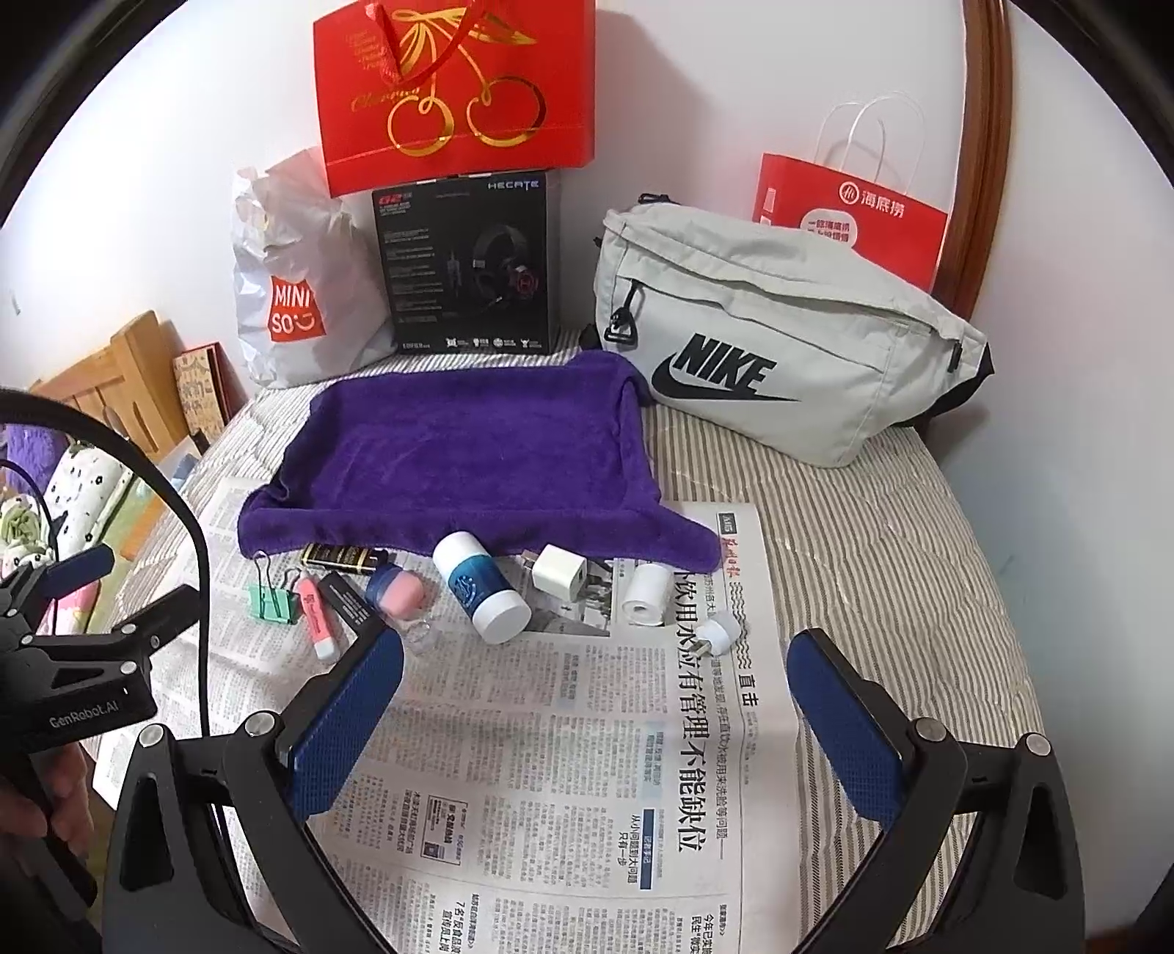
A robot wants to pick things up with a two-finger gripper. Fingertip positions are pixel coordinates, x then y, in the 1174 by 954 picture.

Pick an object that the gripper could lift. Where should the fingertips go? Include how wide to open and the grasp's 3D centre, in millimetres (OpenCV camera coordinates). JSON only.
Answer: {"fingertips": [[615, 579], [685, 605]], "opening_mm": 52, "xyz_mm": [36, 64, 304]}

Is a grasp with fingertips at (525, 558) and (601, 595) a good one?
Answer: Yes

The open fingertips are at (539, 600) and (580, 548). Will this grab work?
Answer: No

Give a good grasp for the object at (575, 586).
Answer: [[527, 567], [594, 591]]

